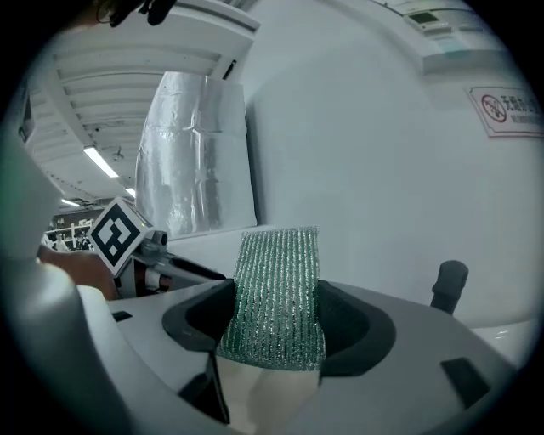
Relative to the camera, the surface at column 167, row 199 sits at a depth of 0.276 meters.
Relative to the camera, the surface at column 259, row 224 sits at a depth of 0.506 meters.
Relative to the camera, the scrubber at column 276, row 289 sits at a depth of 0.092 meters.
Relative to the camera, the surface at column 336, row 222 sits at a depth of 0.293 meters.
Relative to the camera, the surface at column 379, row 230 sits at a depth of 0.218 meters.
